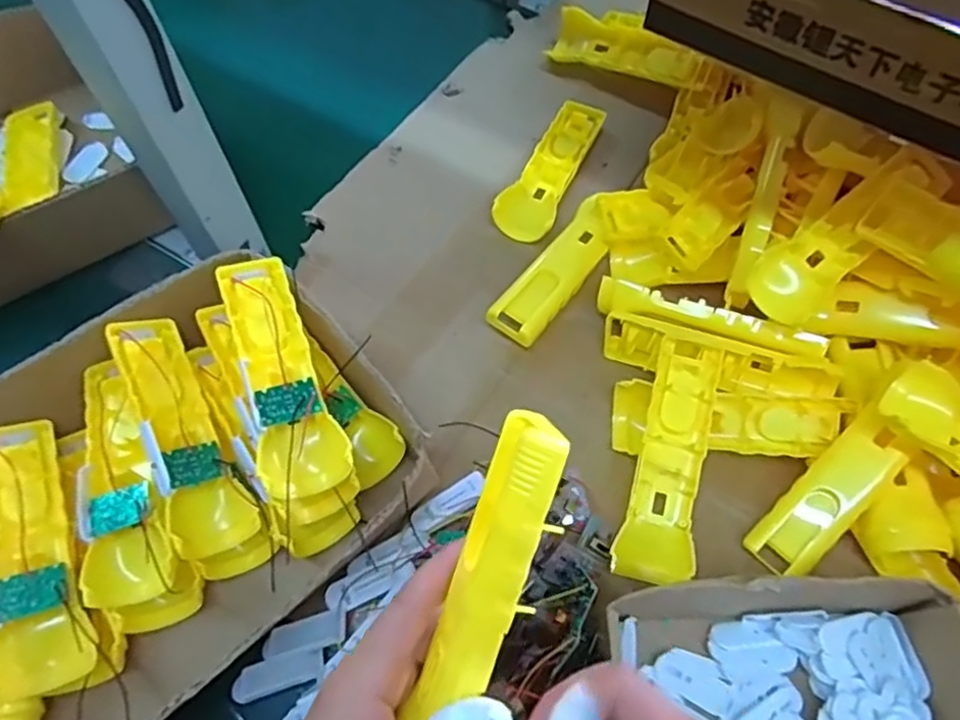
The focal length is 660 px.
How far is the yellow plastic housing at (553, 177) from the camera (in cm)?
59.0
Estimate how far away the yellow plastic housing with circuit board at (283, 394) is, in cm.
41.5
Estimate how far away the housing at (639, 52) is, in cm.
63.6
